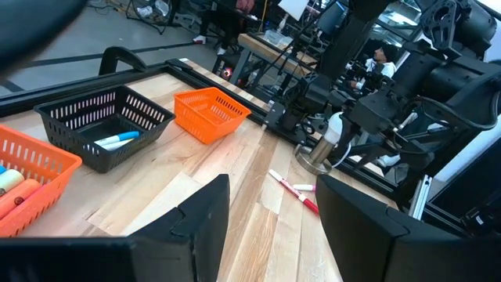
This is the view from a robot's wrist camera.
| the black basket seen at (86, 117) side-to-side offset relative to the gripper | Left by 26.0 centimeters. |
| the yellow marker seen at (12, 175) depth estimate | 25.3 centimeters. |
| the orange basket seen at (45, 164) lateral side vs the fingertips | Left. |
| fingertip-to-yellow marker seen at (12, 175) lateral offset | Left by 25.2 centimeters. |
| the black basket seen at (86, 117) camera depth | 37.8 centimeters. |
